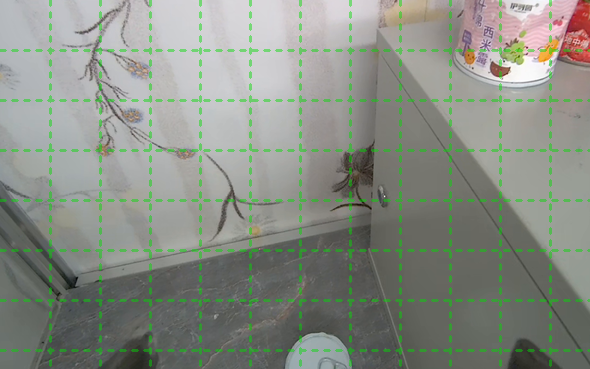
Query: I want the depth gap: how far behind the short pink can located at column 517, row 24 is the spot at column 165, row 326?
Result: Approx. 0.329m.
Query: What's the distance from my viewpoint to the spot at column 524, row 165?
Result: Approx. 0.185m.
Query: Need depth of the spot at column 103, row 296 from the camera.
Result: Approx. 0.584m.
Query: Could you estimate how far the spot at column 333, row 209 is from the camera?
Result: Approx. 0.648m.
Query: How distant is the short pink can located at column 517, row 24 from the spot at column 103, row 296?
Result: Approx. 0.621m.
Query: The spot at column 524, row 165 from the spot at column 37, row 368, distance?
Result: Approx. 0.617m.
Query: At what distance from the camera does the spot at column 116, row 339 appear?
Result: Approx. 0.535m.
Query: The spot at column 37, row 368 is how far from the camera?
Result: Approx. 0.525m.
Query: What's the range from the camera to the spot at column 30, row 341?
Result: Approx. 0.576m.
